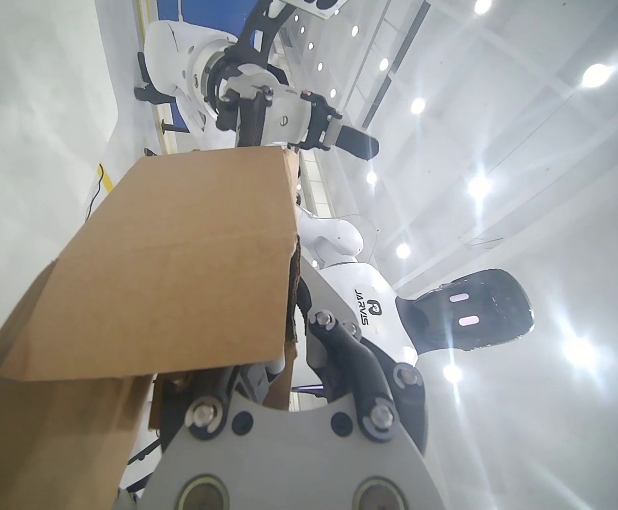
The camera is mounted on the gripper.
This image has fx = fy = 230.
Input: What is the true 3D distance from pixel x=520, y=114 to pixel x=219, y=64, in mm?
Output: 4484 mm
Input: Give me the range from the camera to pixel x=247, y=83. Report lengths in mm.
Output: 187 mm
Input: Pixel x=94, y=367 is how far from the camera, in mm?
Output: 48 mm
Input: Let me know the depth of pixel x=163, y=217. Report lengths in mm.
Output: 71 mm
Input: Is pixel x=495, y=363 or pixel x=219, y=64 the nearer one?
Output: pixel x=219, y=64
